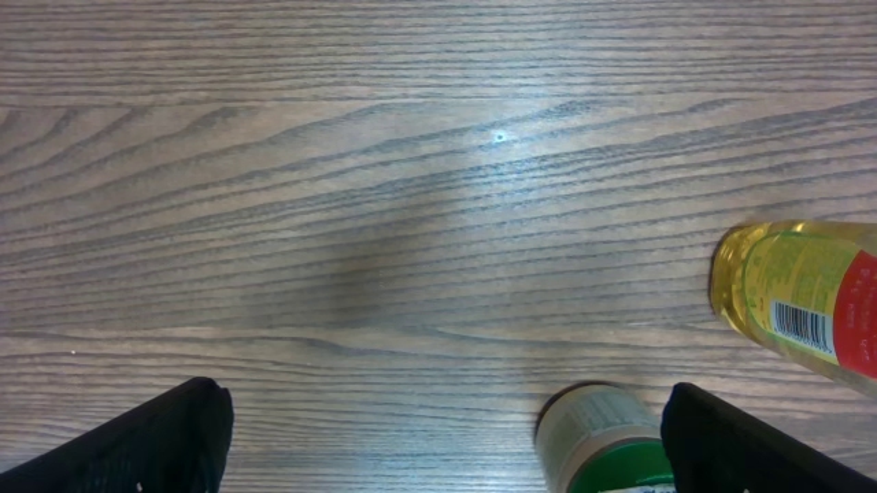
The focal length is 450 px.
Along the tool axis, the bottle seen at <803, 296> sits beyond the tool tip by 3 inches.
The bottle seen at <803, 296> lies to the gripper's right.
The lateral and vertical move bringing the gripper in line with the carton seen at <611, 441> is 3 inches to the right and 3 inches down.
